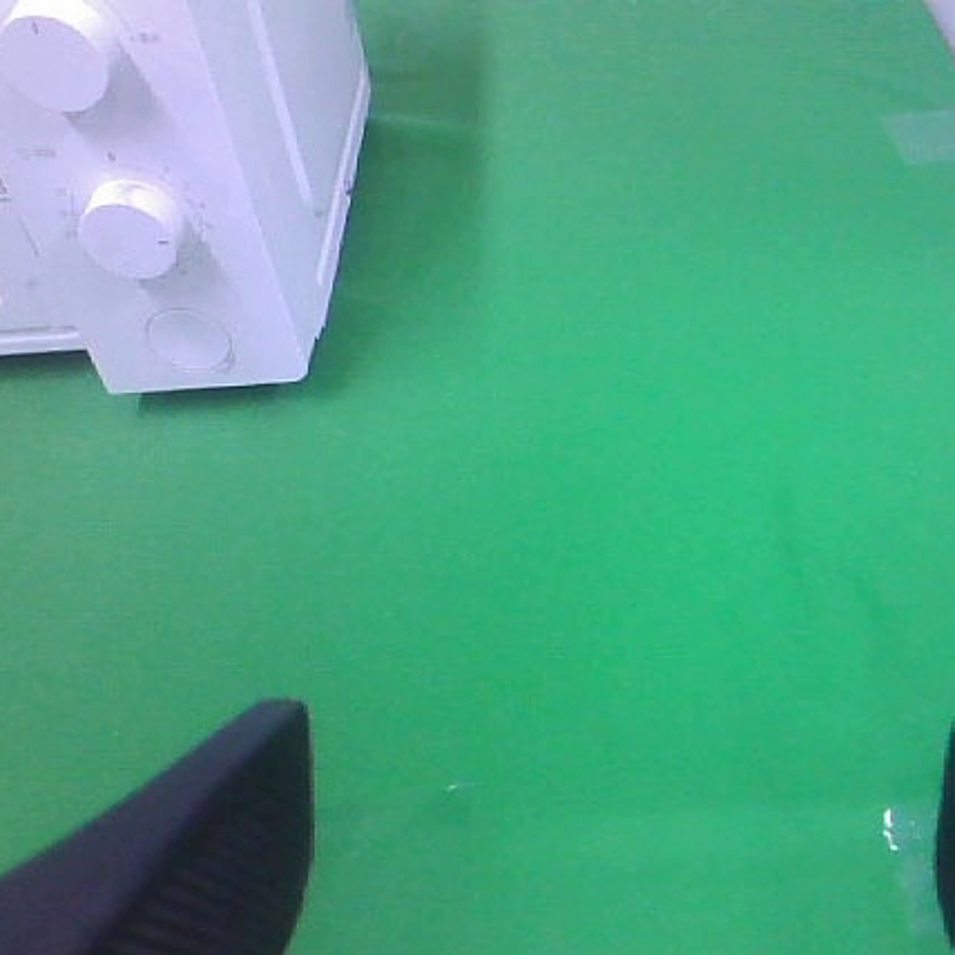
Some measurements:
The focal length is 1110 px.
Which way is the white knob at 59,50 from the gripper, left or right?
left
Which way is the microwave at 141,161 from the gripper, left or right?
left
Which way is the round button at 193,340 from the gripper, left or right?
left
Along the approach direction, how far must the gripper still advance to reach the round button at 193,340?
384 mm
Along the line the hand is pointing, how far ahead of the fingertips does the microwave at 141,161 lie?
346 mm
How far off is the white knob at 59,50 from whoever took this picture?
380 mm
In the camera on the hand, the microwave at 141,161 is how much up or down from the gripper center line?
up: 38 mm
